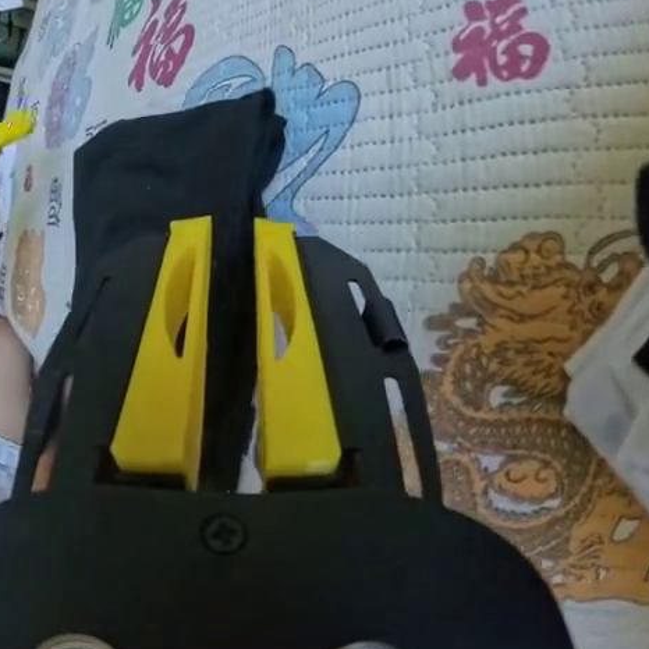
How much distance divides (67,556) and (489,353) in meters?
0.197

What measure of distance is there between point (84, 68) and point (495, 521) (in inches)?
28.08

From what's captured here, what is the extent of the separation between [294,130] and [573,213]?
0.181 metres

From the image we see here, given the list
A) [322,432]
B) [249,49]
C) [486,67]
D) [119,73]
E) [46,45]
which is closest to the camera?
[322,432]

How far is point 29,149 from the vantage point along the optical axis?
0.573m

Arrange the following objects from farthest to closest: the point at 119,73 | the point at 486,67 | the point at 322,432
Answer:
the point at 119,73, the point at 486,67, the point at 322,432

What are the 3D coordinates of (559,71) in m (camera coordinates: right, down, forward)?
(0.129, -0.116, 0.157)

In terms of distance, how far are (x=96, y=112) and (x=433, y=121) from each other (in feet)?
1.482

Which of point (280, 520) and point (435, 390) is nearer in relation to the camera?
point (280, 520)

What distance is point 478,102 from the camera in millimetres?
183

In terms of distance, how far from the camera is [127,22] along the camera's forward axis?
1.166ft

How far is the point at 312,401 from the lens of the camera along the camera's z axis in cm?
7.4

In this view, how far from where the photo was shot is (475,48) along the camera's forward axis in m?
0.176

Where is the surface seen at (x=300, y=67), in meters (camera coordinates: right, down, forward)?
(-0.010, -0.178, 0.235)

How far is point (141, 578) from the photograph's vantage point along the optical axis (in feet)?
0.146

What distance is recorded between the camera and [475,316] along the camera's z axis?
7.94 inches

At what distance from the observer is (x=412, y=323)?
0.724ft

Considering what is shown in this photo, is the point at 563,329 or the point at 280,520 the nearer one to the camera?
the point at 280,520

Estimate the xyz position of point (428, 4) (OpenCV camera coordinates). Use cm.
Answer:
(7.5, -18.3, 18.3)

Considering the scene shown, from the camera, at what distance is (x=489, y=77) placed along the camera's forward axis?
176 mm

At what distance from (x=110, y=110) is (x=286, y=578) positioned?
1.680 feet

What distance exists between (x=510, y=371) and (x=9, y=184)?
0.991 meters
